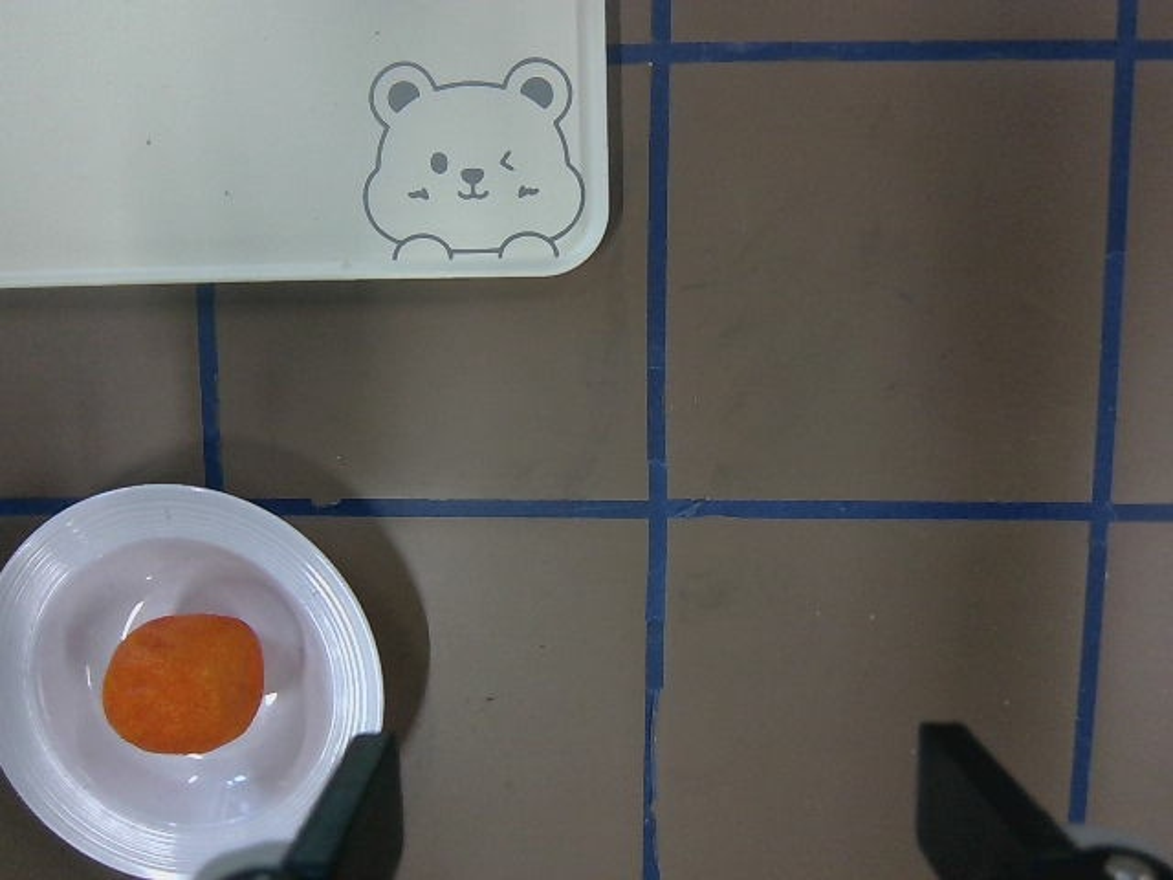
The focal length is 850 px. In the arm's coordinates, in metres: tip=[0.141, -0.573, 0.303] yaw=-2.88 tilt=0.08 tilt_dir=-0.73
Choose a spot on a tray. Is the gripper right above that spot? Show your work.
Tray: at (220, 147)
Spot straight below the gripper: (638, 517)
Offset right in the image ≈ -0.216 m
Offset up in the image ≈ 0.204 m
Image right, in the arm's axes = (cos(yaw), sin(yaw)) = (cos(-2.88), sin(-2.88)) = (-0.966, -0.259)
Image up, in the arm's axes = (-sin(yaw), cos(yaw)) = (0.259, -0.966)
Move = offset right × image right + offset up × image up = -0.216 × (-0.966, -0.259) + 0.204 × (0.259, -0.966) = (0.261, -0.141) m
New position = tip + move = (0.141, -0.573) + (0.261, -0.141) = (0.402, -0.714) m
Distance to move = √(0.261² + (-0.141)²) = 0.297 m
Lined up (within 0.02 m)? 0.297 ≥ 0.02, so no
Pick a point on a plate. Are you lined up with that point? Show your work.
Plate: at (350, 622)
Spot straight below the gripper: (638, 517)
Offset right in the image ≈ -0.153 m
Offset up in the image ≈ -0.048 m
Image right, in the arm's axes = (cos(yaw), sin(yaw)) = (cos(-2.88), sin(-2.88)) = (-0.966, -0.259)
Image up, in the arm's axes = (-sin(yaw), cos(yaw)) = (0.259, -0.966)
Move = offset right × image right + offset up × image up = -0.153 × (-0.966, -0.259) + (-0.048) × (0.259, -0.966) = (0.135, 0.086) m
New position = tip + move = (0.141, -0.573) + (0.135, 0.086) = (0.276, -0.487) m
Distance to move = √(0.135² + 0.086²) = 0.160 m
Lined up (within 0.02 m)? 0.160 ≥ 0.02, so no
